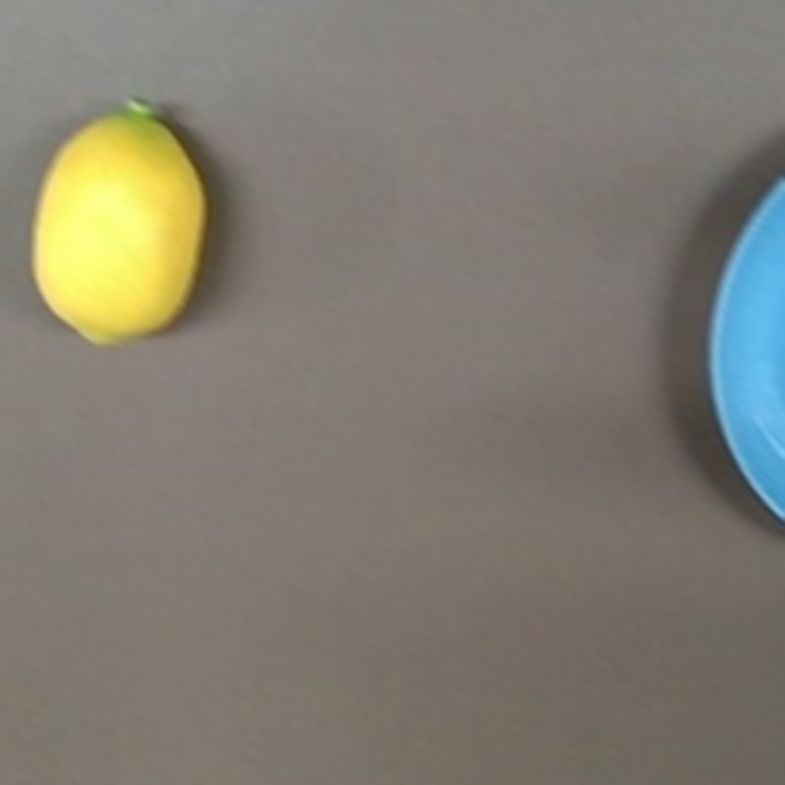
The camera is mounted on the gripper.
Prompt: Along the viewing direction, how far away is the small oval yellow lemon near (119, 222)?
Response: 49 cm

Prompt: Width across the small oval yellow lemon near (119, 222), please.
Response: 6 cm

